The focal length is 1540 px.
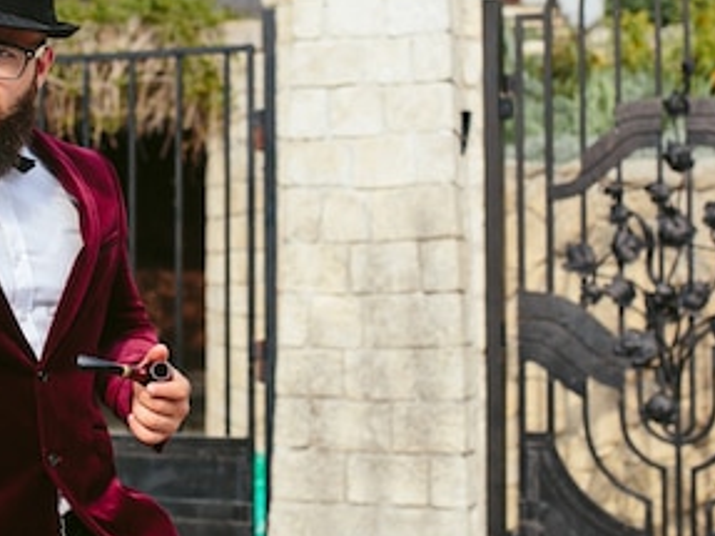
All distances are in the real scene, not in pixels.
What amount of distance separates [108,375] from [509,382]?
3.73 m

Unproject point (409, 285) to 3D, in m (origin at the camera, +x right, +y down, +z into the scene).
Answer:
(0.18, 0.06, 5.45)

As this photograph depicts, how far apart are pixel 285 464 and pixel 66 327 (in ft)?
9.86

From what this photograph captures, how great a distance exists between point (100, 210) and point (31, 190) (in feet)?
0.49

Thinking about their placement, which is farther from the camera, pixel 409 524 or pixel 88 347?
pixel 409 524

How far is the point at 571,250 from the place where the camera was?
5554 mm

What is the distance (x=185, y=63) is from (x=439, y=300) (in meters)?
2.48

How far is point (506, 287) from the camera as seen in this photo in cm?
633

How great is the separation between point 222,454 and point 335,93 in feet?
4.65

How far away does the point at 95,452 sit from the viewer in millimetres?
2689

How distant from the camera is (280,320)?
5.58 m

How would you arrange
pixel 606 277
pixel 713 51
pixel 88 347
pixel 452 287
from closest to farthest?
pixel 88 347, pixel 452 287, pixel 606 277, pixel 713 51

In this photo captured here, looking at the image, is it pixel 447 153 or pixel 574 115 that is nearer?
pixel 447 153

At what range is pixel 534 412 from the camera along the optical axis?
6.61m

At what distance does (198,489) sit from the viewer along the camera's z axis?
579 cm

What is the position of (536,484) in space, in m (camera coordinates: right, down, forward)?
(0.64, 0.78, 5.70)

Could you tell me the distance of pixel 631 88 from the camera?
8.00 m

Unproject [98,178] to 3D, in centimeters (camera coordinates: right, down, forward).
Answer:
(-49, -17, 290)

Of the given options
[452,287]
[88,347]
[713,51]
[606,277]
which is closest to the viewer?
[88,347]

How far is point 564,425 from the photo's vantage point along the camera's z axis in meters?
6.83

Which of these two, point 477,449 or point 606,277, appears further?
point 606,277

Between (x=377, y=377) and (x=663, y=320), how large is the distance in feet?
3.39

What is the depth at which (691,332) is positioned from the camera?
5520 millimetres
